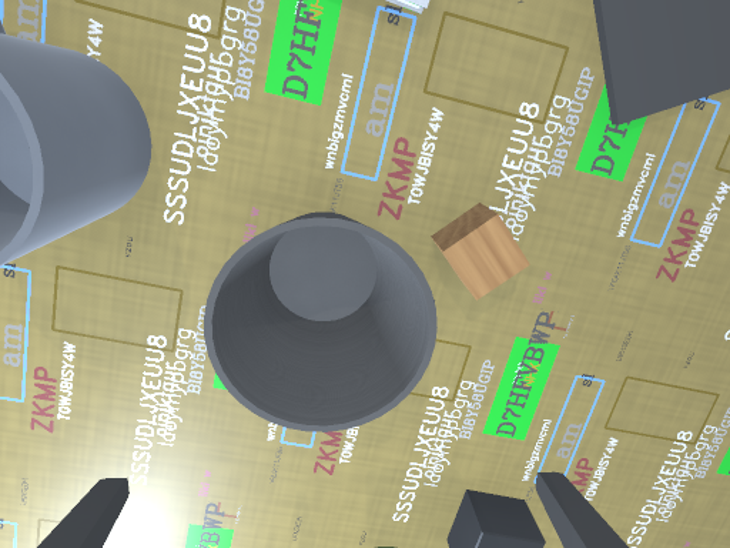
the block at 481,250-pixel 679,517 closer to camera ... block at 481,250
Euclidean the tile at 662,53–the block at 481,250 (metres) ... 0.128
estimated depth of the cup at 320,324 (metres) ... 0.275
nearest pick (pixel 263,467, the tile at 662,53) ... tile at 662,53
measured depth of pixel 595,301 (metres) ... 0.291
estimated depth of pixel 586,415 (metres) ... 0.314
